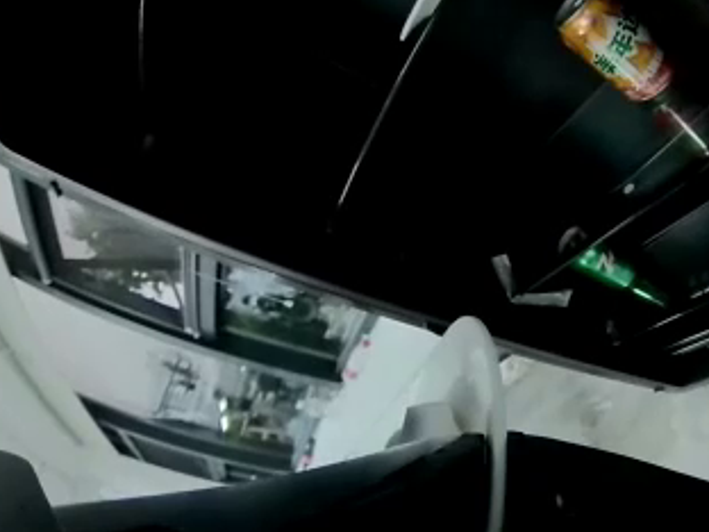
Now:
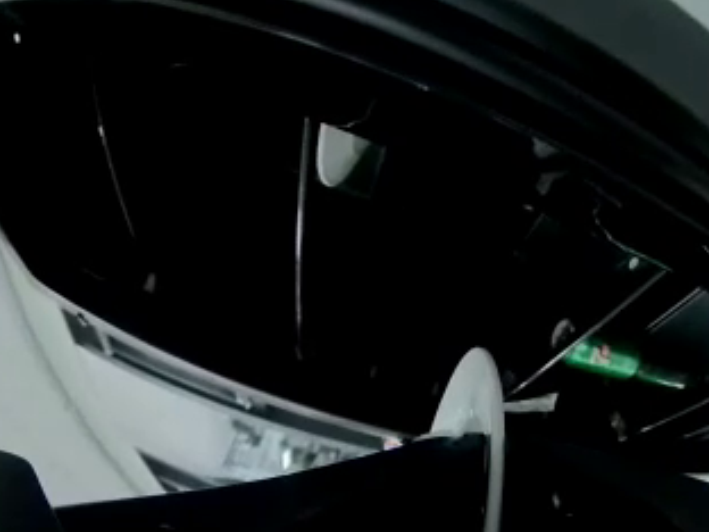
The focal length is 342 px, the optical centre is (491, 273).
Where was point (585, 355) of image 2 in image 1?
[592, 262]
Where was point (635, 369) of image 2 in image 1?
[629, 282]
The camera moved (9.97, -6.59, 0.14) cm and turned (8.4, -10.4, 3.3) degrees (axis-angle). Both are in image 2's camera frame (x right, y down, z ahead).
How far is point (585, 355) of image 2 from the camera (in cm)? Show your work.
Match in image 1: (592, 262)
Lens distortion: small
With the camera's turn undone = (592, 262) rotated by (-8.4, 10.4, -3.3) degrees = (666, 305)
Disparity in x = 666 − 585 = 81 px
Pixels from centre = 666 − 491 = 175 px
Depth = (focal length × move right − pixels from centre × move ahead) ÷ disparity = (342 × 9.97 − 175 × 0.14) ÷ 81 = (3409.74 − 24.5) ÷ 81 = 3385.24 ÷ 81 = 41.8 cm
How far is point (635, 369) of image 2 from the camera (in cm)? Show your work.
Match in image 1: (629, 282)
Lens distortion: too large to triangulate
Depth ≈ 43.8 cm
